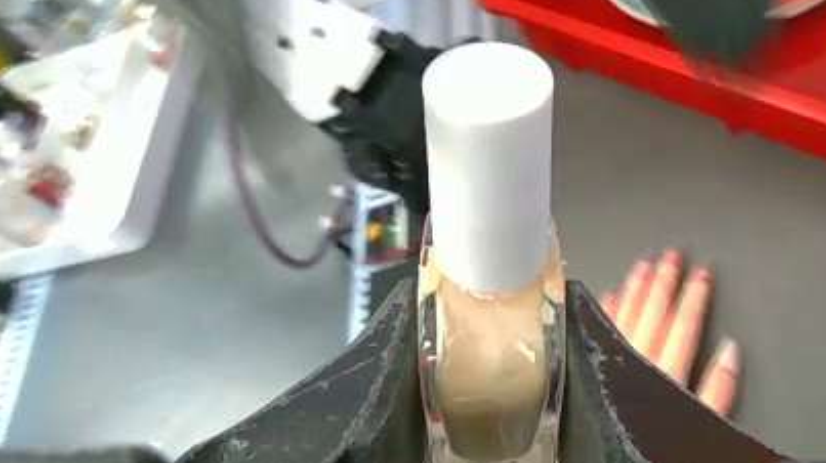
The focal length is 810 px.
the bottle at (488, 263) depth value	104 millimetres
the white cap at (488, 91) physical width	14 millimetres
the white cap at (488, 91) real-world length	33 millimetres
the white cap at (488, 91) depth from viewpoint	91 millimetres
